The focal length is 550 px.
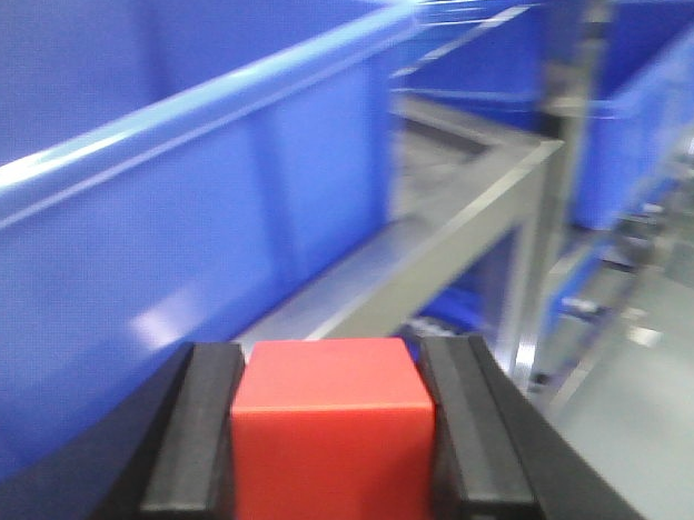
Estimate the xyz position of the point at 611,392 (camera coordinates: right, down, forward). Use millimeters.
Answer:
(622, 313, 1336)

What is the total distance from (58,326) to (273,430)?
0.203m

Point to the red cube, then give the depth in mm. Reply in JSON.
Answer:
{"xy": [331, 440], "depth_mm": 91}

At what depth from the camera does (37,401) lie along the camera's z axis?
26.1 cm

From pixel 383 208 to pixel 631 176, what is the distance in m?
0.435

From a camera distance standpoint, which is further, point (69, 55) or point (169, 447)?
point (69, 55)

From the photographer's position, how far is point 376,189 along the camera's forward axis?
39.0 centimetres

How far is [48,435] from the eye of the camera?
0.895 feet

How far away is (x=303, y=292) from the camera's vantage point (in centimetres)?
36.5

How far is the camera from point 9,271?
22.3 cm

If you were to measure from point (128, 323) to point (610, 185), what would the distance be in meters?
0.591

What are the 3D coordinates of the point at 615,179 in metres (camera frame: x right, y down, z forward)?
(0.322, -0.097, 0.670)

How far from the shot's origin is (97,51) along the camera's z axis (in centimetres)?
52.4

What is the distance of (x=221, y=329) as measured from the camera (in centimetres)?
33.1

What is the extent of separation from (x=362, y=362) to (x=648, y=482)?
4.323ft

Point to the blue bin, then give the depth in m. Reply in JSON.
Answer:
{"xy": [156, 207], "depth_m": 0.263}

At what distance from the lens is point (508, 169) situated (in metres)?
0.460

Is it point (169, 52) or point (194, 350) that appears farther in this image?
point (169, 52)

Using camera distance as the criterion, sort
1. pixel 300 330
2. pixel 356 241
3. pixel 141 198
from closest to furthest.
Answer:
pixel 141 198
pixel 300 330
pixel 356 241
